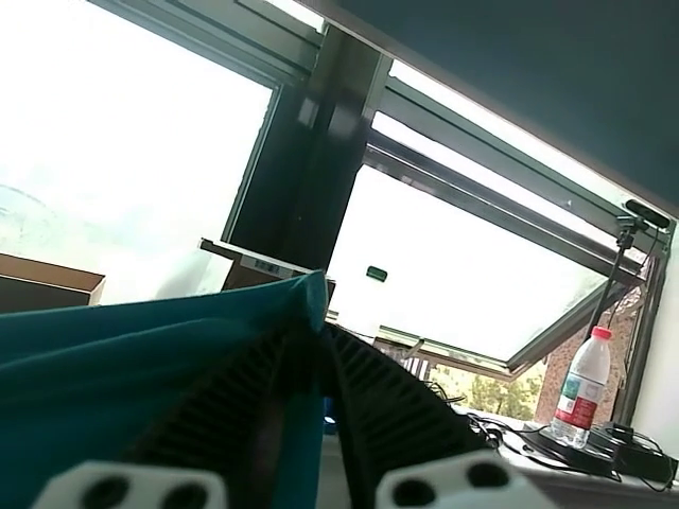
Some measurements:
What's the depth to the spot at 465,441?
A: 8.7 cm
B: 4.7 cm
=> A
What's the distance to the spot at 569,470 from the camera position?
A: 49.9 cm
B: 77.7 cm
C: 32.1 cm
=> B
Estimate how far from the lens the spot at 404,483 is.
A: 7.4 cm
B: 27.2 cm
C: 14.2 cm
D: 3.9 cm
=> A
